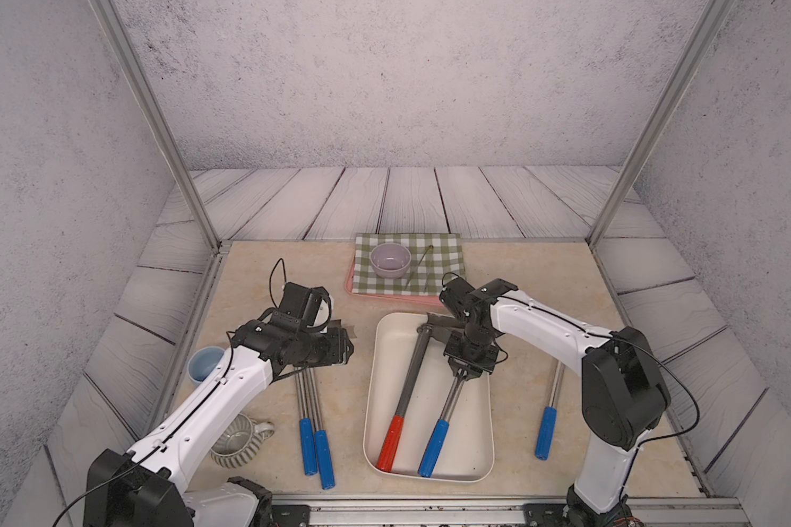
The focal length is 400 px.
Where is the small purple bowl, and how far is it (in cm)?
(385, 258), 114.0 cm
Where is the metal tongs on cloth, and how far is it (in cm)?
(429, 250), 118.8 cm
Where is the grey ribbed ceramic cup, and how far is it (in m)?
(238, 449), 0.770 m
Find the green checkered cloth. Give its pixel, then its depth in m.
(427, 251), 1.188 m
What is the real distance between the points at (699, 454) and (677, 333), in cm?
26.0
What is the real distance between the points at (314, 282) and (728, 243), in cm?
94.4
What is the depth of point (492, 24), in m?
0.82
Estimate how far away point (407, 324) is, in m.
0.97
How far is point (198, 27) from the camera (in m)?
0.82
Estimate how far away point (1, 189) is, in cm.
57.2
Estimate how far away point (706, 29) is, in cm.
80.5
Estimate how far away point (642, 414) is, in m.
0.50
